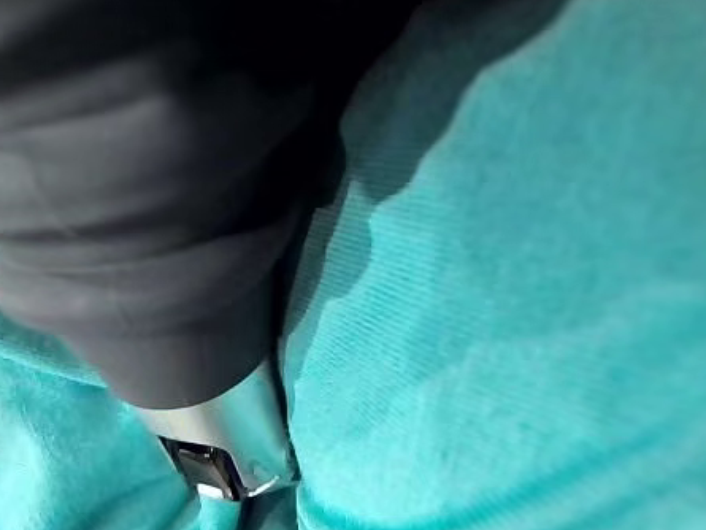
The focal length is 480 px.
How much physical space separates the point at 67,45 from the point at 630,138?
0.05m

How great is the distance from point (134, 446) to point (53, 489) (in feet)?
0.06

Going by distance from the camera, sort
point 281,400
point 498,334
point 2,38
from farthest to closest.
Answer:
point 281,400
point 498,334
point 2,38

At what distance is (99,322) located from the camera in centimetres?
5.9

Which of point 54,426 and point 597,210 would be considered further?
point 54,426

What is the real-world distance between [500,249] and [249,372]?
4.1 cm

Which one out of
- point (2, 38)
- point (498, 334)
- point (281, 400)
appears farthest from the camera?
point (281, 400)

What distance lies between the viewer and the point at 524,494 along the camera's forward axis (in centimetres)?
6.2

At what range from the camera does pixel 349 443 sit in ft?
0.23

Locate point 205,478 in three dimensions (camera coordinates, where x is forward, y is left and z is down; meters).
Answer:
(0.084, 0.028, 0.041)

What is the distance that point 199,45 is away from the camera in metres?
0.05

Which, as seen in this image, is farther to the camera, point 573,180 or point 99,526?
point 99,526

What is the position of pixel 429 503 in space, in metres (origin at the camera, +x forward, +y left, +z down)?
(0.067, -0.011, 0.034)

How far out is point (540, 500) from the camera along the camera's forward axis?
6.2 centimetres

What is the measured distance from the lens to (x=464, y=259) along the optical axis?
60 millimetres

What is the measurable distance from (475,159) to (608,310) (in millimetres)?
22

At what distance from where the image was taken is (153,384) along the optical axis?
6.6 centimetres

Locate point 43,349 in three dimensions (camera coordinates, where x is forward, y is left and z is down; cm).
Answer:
(7.0, 5.0, 1.3)

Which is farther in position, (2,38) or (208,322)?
(208,322)

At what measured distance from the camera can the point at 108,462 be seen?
0.09 metres

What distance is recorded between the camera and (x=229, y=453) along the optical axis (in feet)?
0.27

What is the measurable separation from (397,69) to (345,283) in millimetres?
27

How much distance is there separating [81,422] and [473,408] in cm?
7.2
